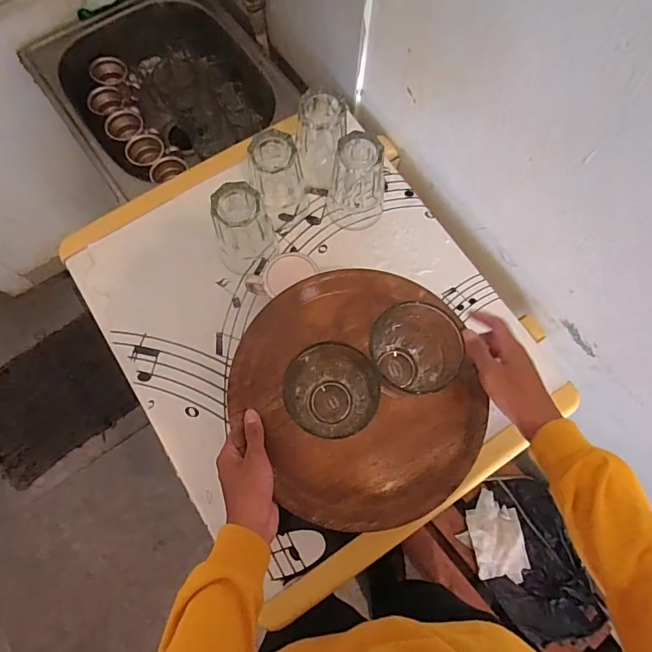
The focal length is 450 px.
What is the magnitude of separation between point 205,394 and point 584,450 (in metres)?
0.456

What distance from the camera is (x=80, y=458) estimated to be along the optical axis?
1.368 meters

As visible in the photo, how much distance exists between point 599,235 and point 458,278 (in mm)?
194

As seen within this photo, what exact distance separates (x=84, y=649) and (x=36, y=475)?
497 mm

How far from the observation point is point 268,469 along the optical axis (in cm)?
47.3

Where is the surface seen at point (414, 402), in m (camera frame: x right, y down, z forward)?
(0.104, 0.090, 0.533)

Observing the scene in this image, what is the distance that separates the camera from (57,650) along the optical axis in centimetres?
121.7

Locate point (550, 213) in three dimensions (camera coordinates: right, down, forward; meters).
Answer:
(0.283, -0.142, 0.571)

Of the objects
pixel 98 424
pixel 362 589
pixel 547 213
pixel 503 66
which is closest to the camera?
pixel 503 66

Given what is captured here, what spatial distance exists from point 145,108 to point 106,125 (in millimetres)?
133

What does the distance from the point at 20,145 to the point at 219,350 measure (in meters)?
0.890

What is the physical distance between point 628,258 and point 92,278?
71.3 cm

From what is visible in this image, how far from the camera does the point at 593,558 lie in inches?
14.80

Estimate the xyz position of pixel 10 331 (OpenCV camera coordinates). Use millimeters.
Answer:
(-1041, 19, 1494)

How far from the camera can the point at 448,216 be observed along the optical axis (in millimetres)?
757

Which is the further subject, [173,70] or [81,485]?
[81,485]

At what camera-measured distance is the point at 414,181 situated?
0.783 meters

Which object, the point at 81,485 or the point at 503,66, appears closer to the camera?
the point at 503,66

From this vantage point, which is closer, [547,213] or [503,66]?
[503,66]

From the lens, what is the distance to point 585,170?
489 millimetres

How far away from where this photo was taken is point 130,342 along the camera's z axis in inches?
25.34

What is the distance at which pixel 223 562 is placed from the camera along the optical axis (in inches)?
16.14

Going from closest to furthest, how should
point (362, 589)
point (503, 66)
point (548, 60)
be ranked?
1. point (548, 60)
2. point (503, 66)
3. point (362, 589)
